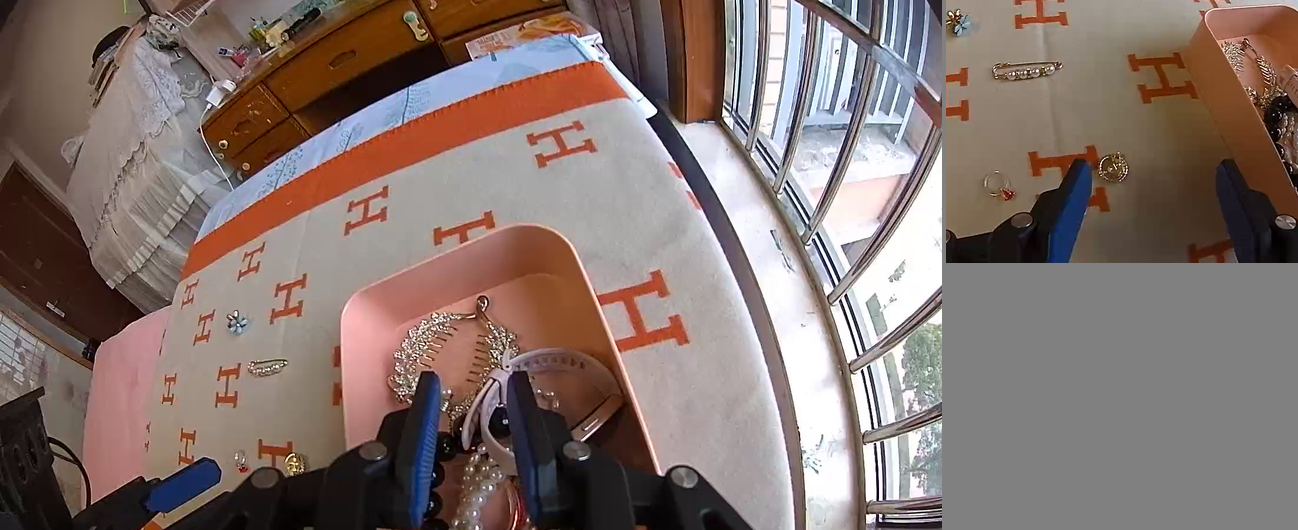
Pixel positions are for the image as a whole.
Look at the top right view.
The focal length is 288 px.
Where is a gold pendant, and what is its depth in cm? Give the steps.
Pixel: (1112, 167)
Edges: (1109, 153), (1115, 183)
Size in the image = √((1115 - 1109)² + (183 - 153)²) = 31 px
Real size ≈ 1.9 cm
Distance = focal length × real size / size in the image = 288 × 1.9 / 31 = 17.7 cm
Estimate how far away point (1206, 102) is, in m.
0.224
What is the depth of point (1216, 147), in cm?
20.9
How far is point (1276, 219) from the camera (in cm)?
7.3
